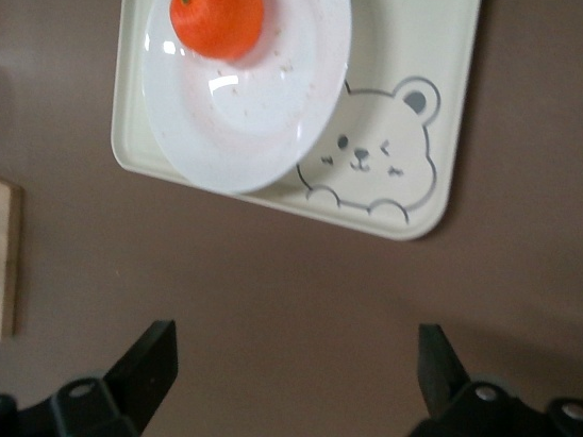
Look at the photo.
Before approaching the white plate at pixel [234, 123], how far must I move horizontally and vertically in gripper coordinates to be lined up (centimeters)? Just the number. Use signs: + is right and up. [-7.2, 8.9]
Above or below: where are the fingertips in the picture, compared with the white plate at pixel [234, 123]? below
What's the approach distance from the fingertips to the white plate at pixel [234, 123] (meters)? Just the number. 0.223
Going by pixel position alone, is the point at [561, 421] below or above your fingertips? below
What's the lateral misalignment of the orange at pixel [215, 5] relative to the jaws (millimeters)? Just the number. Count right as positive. -72
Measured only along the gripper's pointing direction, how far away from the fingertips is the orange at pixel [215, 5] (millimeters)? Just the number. 166
